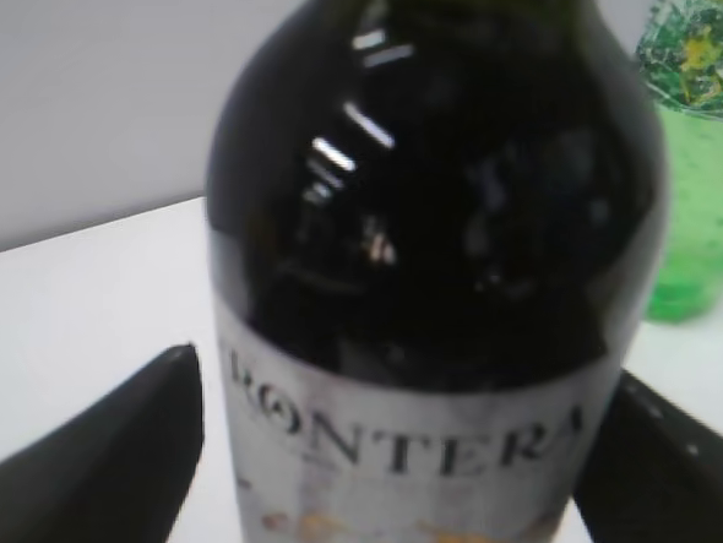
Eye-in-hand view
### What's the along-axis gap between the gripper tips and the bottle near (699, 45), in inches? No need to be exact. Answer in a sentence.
Along the tool axis, the bottle near (699, 45) sits beyond the tool tip by 4 in.

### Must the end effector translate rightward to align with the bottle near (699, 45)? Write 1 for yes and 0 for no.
1

